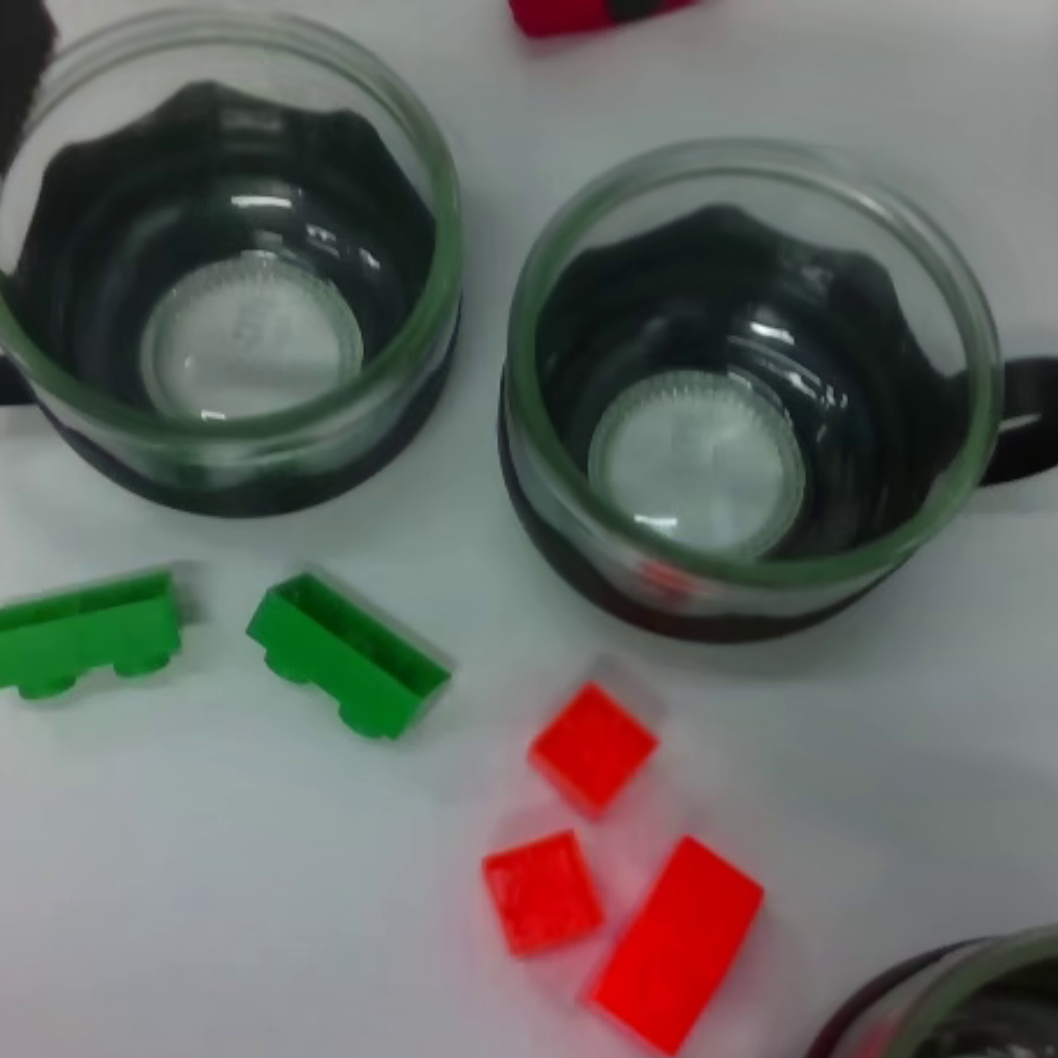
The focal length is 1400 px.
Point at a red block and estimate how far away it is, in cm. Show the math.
Location: (663, 973)
Edges: (630, 1026), (728, 867)
Span in the image = √((728 - 630)² + (1026 - 867)²) = 187 px
Actual span ≈ 2.9 cm
Distance = focal length · actual span / span in the image = 1400 · 2.9 / 187 = 21.7 cm
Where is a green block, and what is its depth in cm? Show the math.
Location: (318, 637)
Edges: (265, 600), (419, 714)
Span in the image = √((419 - 265)² + (714 - 600)²) = 192 px
Actual span ≈ 3.1 cm
Distance = focal length · actual span / span in the image = 1400 · 3.1 / 192 = 22.6 cm
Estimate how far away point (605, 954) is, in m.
0.23
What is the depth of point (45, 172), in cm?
22.9
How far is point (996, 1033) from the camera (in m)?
0.22
